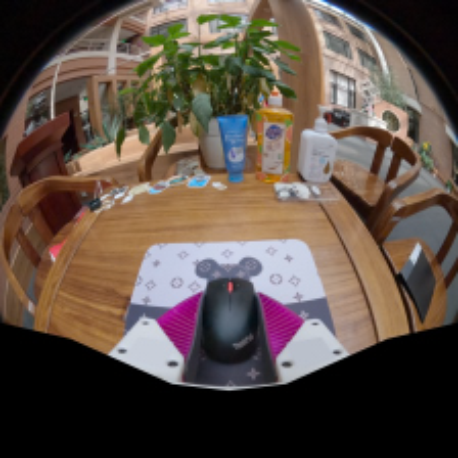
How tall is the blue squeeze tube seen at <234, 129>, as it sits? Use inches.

I'd say 6.0 inches.

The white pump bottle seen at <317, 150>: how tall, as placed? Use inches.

Its top is 6.0 inches up.

